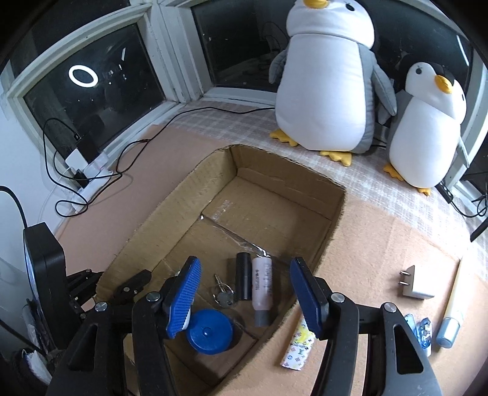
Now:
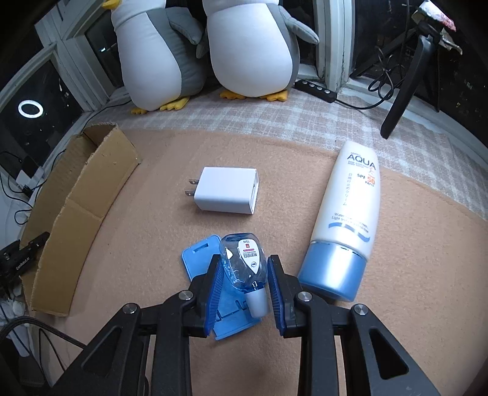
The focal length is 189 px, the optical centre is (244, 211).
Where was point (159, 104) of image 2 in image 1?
[323, 148]
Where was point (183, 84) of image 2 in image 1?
[360, 143]
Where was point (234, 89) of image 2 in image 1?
[403, 173]
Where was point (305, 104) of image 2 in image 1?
[438, 202]
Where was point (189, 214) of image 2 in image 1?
[394, 296]
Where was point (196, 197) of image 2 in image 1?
[413, 290]
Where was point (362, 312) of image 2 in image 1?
on the gripper
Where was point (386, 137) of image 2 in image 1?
[471, 241]
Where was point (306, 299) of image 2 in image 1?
on the gripper
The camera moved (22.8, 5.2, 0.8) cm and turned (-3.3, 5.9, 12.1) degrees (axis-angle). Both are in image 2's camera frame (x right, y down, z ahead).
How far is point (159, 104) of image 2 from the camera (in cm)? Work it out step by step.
In image 1: (323, 148)
Lens distortion: too large to triangulate
Depth by eye: about 27.0 cm
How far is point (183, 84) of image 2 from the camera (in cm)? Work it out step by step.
In image 1: (360, 143)
Lens distortion: too large to triangulate
Depth by eye: about 24.3 cm
